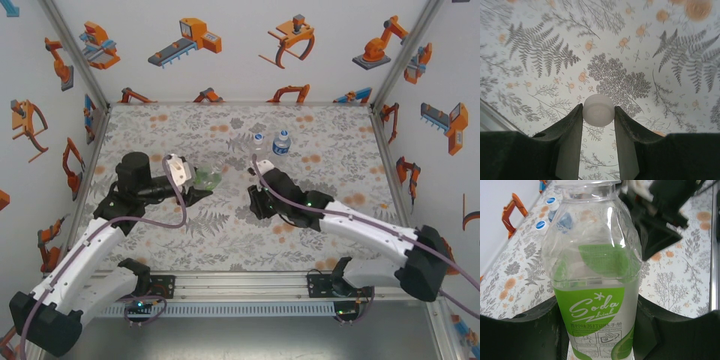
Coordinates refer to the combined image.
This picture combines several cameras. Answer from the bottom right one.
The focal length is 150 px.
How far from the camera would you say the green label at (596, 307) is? about 8.1cm
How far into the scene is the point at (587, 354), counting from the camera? about 10.6cm
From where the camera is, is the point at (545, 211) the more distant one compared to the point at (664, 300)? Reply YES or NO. YES
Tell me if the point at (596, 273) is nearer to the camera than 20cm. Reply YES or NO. YES
